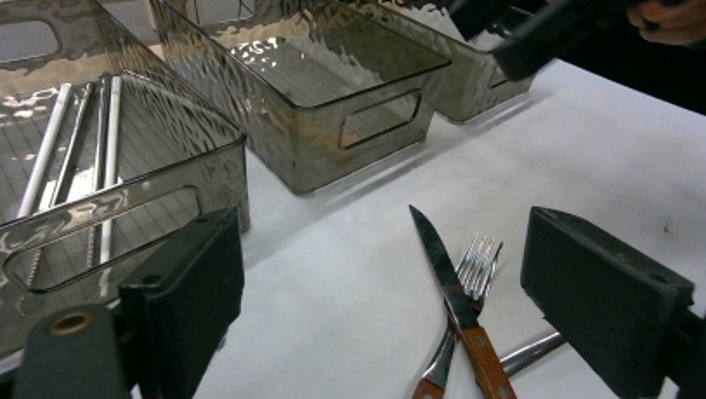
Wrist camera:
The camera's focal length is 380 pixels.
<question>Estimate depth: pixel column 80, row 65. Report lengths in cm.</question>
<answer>35.3</answer>
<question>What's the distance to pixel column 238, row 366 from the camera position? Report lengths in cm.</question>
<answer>19.2</answer>
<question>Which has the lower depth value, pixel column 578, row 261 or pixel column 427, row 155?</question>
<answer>pixel column 578, row 261</answer>
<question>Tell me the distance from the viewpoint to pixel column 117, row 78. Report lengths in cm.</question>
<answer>35.8</answer>
